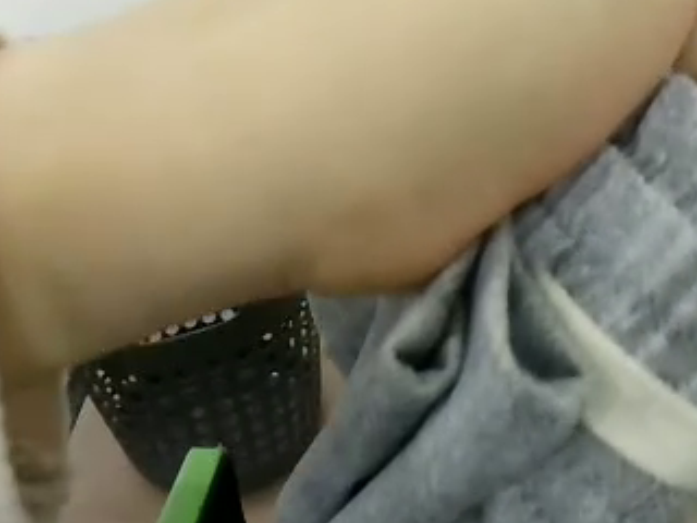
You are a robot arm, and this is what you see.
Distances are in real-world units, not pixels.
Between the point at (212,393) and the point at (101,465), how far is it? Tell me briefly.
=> I'd say 19.1 cm.
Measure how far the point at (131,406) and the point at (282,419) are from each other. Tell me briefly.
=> 13.6 cm
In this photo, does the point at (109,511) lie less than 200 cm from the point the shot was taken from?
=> yes
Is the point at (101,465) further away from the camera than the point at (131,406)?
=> yes
